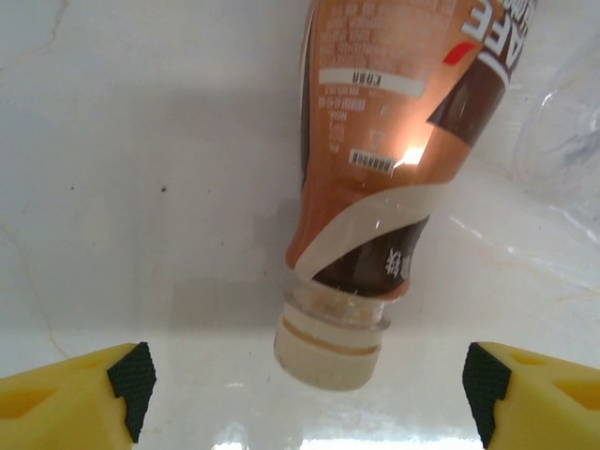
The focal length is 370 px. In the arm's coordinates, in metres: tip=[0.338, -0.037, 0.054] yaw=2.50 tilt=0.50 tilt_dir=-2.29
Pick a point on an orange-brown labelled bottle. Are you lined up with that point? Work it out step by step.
Orange-brown labelled bottle: pixel (407, 77)
Where the gripper would land: (305, 352)
Error right in the picture ≈ 0.023 m
Error up in the picture ≈ 0.067 m
Picture right, in the arm's axes = (cos(yaw), sin(yaw)) = (cos(2.50), sin(2.50)) = (-0.801, 0.598)
Picture up, in the arm's axes = (-sin(yaw), cos(yaw)) = (-0.598, -0.801)
Move = error right × picture right + error up × picture up = 0.023 × (-0.801, 0.598) + 0.067 × (-0.598, -0.801) = (-0.058, -0.040) m
Goal = tip + move = (0.338, -0.037) + (-0.058, -0.040) = (0.280, -0.077) m
Distance to move = √((-0.058)² + (-0.040)²) = 0.070 m
Lined up (within 0.02 m)? 0.070 ≥ 0.02, so no
